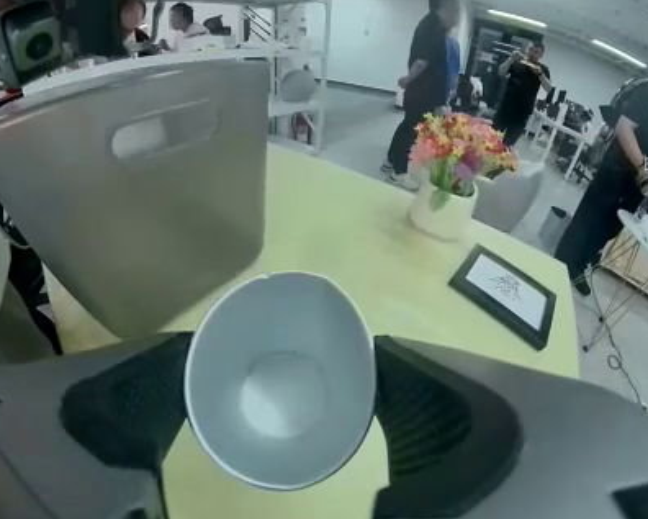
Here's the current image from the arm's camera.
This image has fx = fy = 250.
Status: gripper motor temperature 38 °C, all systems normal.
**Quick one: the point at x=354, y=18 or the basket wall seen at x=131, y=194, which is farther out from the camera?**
point at x=354, y=18

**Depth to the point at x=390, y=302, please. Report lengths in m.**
0.304

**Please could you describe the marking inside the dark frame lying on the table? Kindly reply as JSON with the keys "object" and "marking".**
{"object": "dark frame", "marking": "black line drawing on a white background"}

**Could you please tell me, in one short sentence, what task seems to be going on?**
A gripper seems to be holding a cup over a table, perhaps to pick it up or put it down.

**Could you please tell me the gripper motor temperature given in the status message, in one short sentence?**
The gripper motor temperature is 38 °C.

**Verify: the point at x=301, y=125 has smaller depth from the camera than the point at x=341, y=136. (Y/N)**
Y

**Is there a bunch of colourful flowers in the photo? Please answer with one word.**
Yes

